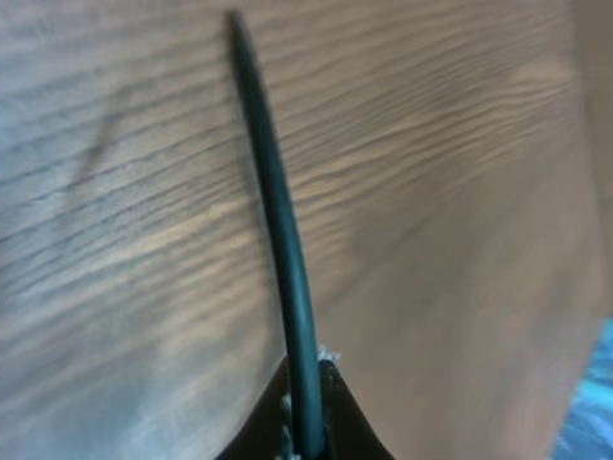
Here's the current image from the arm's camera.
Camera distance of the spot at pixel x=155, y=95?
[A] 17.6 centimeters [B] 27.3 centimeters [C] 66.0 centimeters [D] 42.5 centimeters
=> [A] 17.6 centimeters
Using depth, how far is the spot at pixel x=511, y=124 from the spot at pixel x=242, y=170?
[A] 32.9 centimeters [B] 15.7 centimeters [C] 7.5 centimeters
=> [A] 32.9 centimeters
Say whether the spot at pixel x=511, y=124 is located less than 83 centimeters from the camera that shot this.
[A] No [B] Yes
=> [B] Yes
